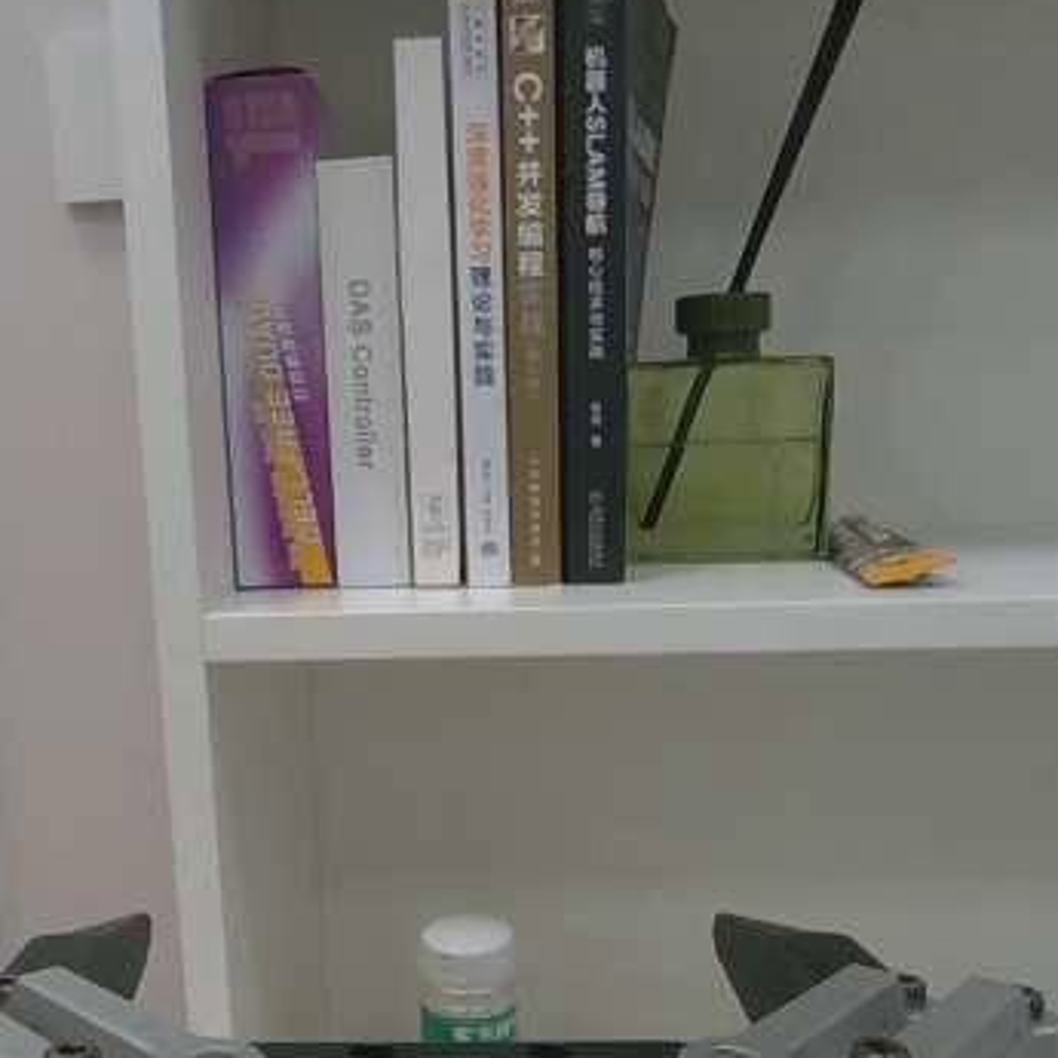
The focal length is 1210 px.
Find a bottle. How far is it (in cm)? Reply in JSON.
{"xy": [467, 958], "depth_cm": 49.1}
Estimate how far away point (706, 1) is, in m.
0.605
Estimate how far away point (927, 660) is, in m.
0.661
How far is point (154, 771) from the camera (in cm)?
73.1
